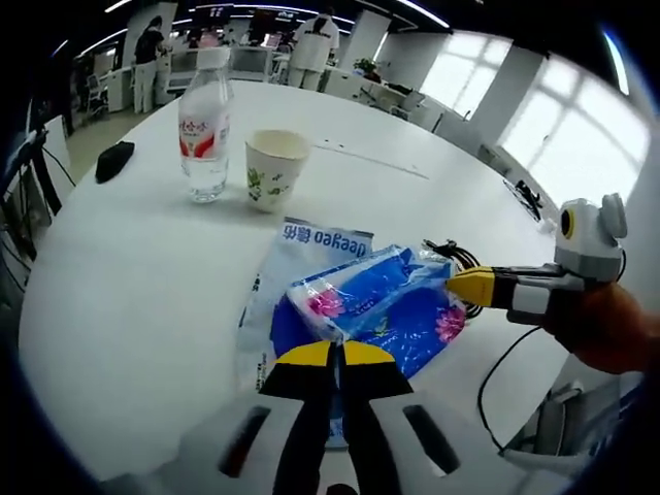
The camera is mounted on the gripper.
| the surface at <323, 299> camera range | 14.8 cm. |
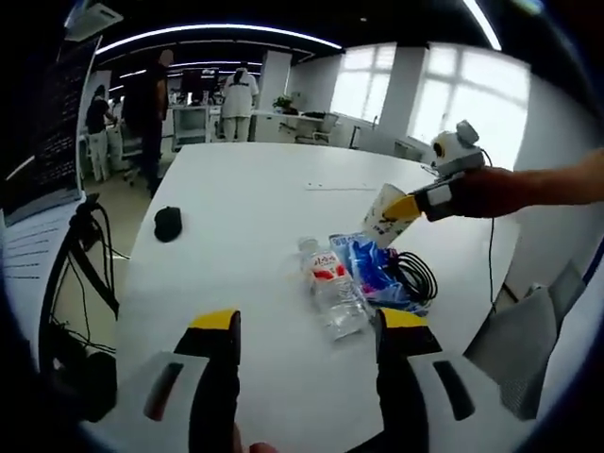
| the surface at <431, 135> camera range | 222.5 cm. |
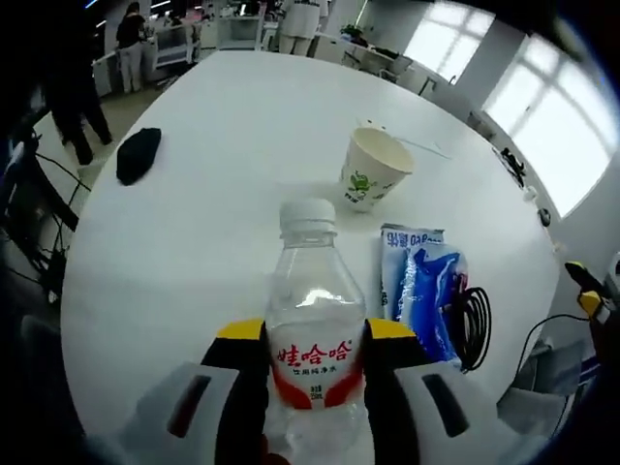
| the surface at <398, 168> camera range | 18.7 cm. |
